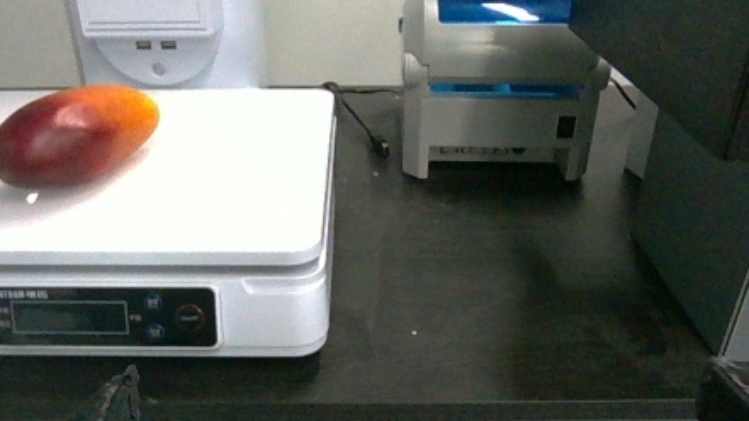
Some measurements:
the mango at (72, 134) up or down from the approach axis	down
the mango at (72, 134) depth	0.42 m
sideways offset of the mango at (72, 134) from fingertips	left by 0.18 m
